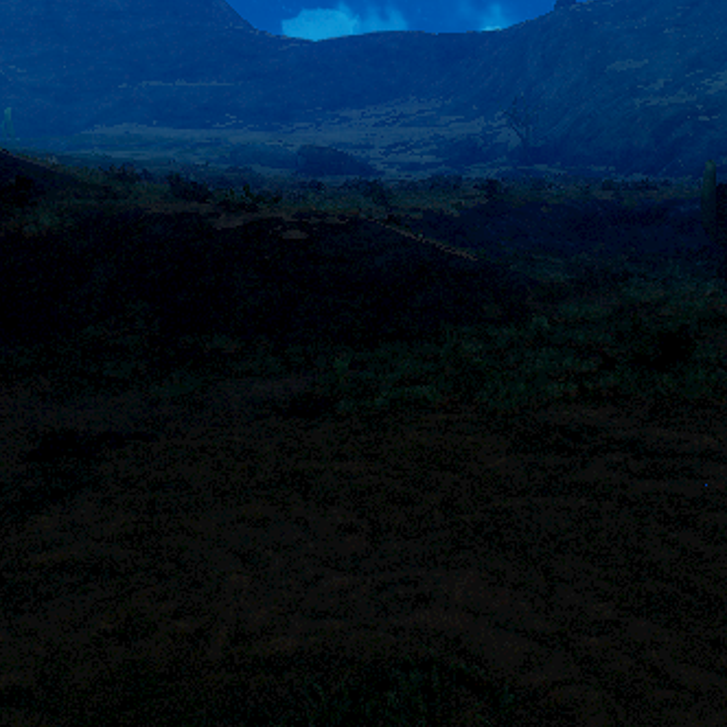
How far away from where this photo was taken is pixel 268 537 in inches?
125

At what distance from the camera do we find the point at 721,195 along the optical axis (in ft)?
56.0

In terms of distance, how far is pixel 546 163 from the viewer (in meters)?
59.3

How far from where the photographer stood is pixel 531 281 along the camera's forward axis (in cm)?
1332

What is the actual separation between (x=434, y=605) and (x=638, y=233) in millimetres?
23445

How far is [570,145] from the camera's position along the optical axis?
191 feet

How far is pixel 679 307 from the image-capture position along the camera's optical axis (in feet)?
32.2

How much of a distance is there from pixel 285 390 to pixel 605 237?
61.8 feet

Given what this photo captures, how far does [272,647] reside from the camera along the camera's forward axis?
2221mm

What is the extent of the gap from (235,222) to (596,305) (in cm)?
604

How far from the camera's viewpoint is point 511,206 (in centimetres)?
2403

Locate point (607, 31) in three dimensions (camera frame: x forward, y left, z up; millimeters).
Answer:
(74109, -27750, 37599)

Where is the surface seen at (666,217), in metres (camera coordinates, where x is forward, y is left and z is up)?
(23.82, -10.99, 5.25)

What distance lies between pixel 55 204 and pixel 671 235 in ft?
63.5

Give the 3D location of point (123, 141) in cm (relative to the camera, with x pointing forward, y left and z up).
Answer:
(7331, 2389, 2278)

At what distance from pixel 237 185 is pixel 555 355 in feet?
105

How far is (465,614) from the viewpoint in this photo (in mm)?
2310
